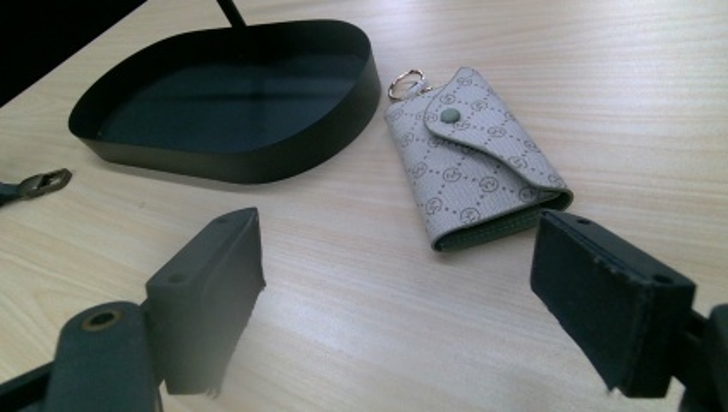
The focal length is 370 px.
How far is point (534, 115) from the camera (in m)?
0.218
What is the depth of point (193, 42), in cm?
37.5
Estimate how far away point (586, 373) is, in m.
0.134
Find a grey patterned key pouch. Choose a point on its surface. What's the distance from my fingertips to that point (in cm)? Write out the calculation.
Where the fingertips would meet: at (392, 227), depth ≈ 11.2 cm
Grey patterned key pouch: at (486, 181), depth ≈ 17.2 cm
Forward = object depth - fingertip depth = 17.2 - 11.2 = 6.0 cm
Right of the fingertips ≈ 4.8 cm
Down from the fingertips ≈ -1.8 cm
Total distance = sqrt(forward^2 + right^2 + down^2) = sqrt(6.0^2 + 4.8^2 + (-1.8)^2) = 7.9 cm
